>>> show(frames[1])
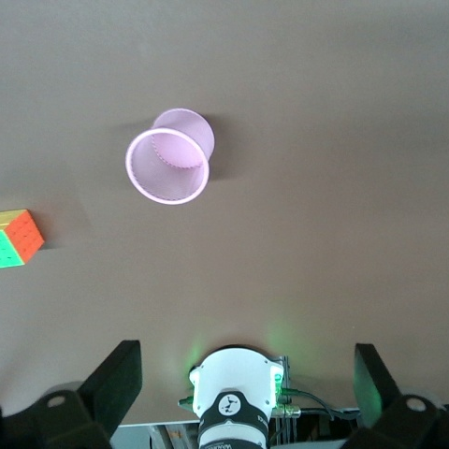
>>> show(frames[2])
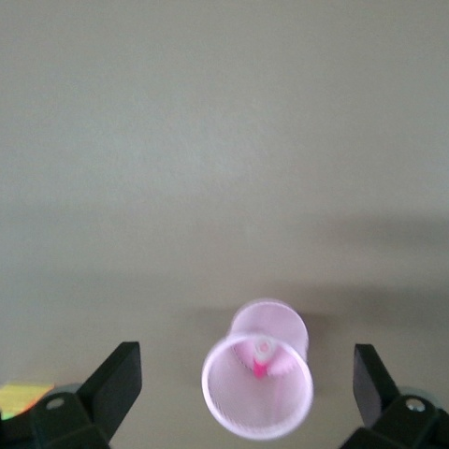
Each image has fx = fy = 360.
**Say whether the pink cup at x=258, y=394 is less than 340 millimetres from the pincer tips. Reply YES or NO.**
YES

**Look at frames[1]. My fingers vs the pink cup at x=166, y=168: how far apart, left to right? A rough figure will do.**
128 millimetres to the left

